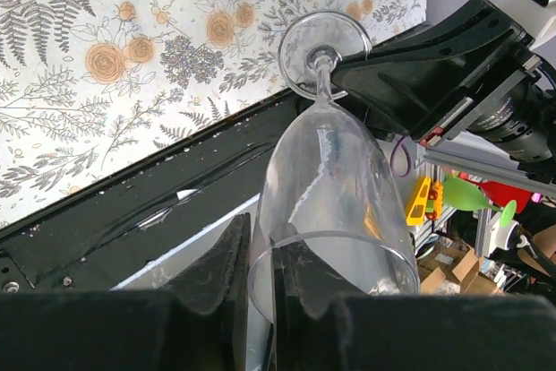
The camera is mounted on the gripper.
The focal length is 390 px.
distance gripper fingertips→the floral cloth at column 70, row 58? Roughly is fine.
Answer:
The floral cloth at column 70, row 58 sits 32 centimeters from the gripper's fingertips.
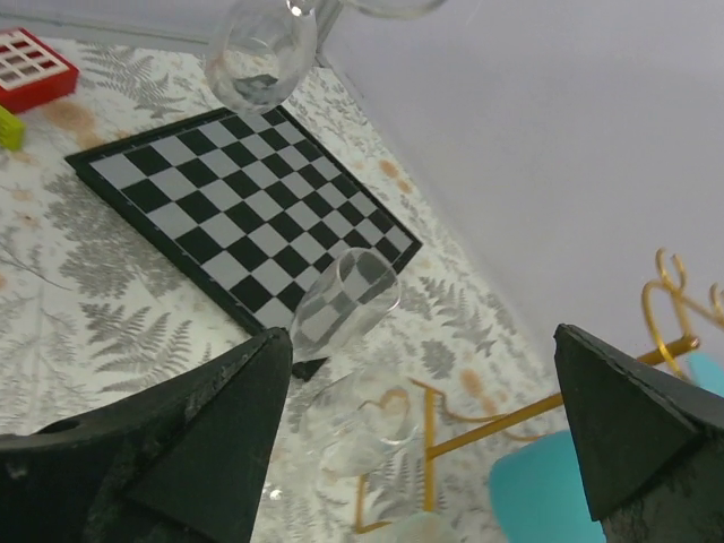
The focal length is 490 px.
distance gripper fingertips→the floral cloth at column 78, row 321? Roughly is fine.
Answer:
The floral cloth at column 78, row 321 sits 39 centimeters from the gripper's fingertips.
